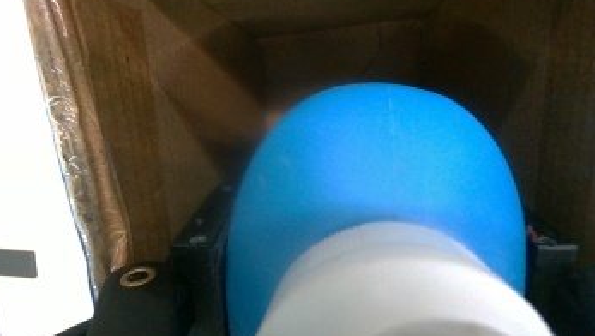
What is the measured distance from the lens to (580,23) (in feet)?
0.245

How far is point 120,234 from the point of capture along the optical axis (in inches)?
2.66

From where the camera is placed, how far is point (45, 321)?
294 mm

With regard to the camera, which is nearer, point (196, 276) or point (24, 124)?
point (196, 276)

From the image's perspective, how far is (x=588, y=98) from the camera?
0.240 feet

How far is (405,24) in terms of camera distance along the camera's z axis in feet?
0.665

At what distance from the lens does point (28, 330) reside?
298 mm

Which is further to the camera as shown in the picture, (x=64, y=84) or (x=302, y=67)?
(x=302, y=67)

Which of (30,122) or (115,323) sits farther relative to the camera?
(30,122)

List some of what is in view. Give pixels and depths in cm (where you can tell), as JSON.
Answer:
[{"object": "blue bottle", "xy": [374, 187], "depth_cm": 7.0}, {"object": "white cap", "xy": [400, 309]}, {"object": "box", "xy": [167, 78]}]

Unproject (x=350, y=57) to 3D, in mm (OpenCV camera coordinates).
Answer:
(30, -62, 210)

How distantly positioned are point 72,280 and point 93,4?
0.275 meters

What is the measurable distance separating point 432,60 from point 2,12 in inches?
10.47

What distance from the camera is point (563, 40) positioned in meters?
0.081

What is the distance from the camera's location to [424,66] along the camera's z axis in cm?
19.8

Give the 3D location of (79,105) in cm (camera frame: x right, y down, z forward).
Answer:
(-3.7, -1.0, 6.5)

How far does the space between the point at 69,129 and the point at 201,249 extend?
0.102 ft
